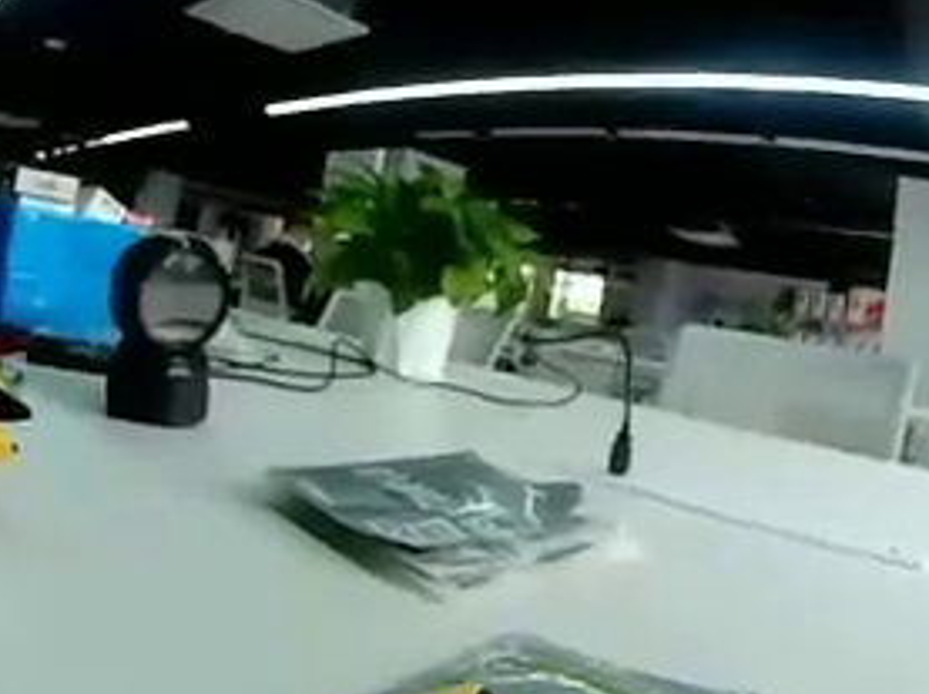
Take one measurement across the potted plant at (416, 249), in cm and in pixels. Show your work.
Real size ~ 26.2 cm
Opposite edges: (345, 175), (468, 304)
Size in the image = sqrt((468 - 345)**2 + (304 - 175)**2) = 178 px
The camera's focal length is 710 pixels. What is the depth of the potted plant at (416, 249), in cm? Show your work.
Depth = focal length * real size / size in the image = 710 * 26.2 / 178 = 104.5 cm
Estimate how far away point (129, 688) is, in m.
0.168
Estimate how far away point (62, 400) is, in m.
0.460
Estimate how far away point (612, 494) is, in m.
0.515
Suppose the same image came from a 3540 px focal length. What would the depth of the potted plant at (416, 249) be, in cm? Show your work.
Depth = focal length * real size / size in the image = 3540 * 26.2 / 178 = 521.1 cm
